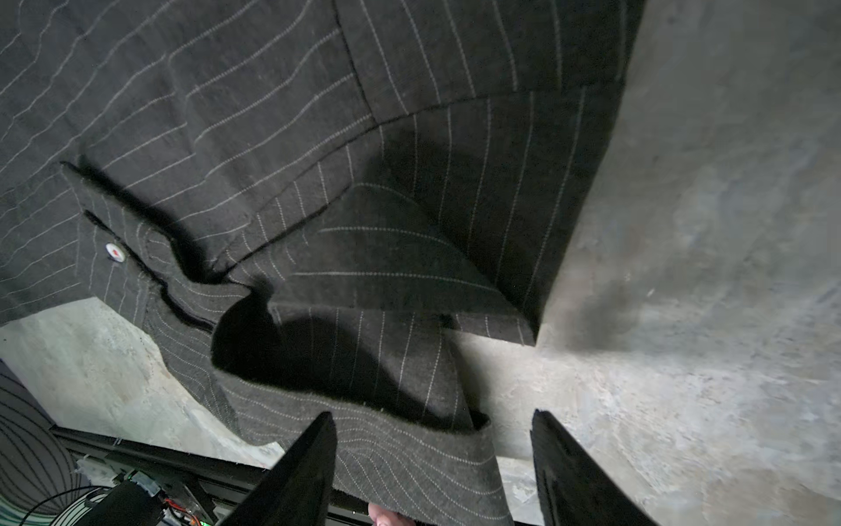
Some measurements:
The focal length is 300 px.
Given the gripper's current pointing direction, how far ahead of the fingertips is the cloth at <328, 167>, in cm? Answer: 4.8 cm
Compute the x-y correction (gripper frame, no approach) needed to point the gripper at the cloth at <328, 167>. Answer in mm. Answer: Left: 35 mm; up: 67 mm
